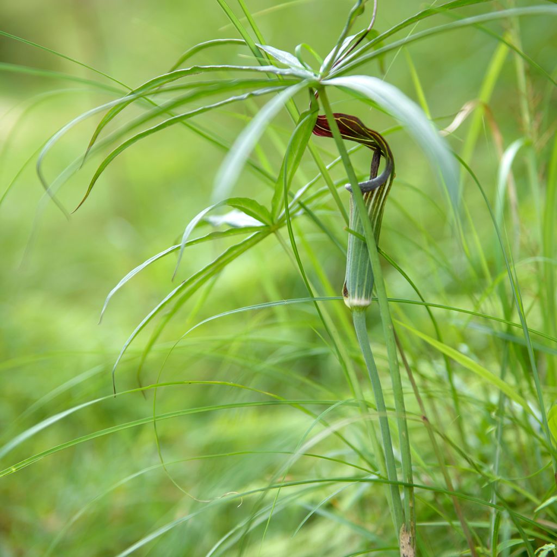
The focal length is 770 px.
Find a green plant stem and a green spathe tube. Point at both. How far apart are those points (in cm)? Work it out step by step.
Green plant stem: at (386, 322), depth ≈ 43.8 cm
Green spathe tube: at (371, 203), depth ≈ 46.3 cm
Gap across the image ≈ 7.0 cm
Depth gap = 46.3 - 43.8 = 2.5 cm
Distance = √(gap across the image² + depth gap²) = √(7.0² + 2.5²) = 7.4 cm
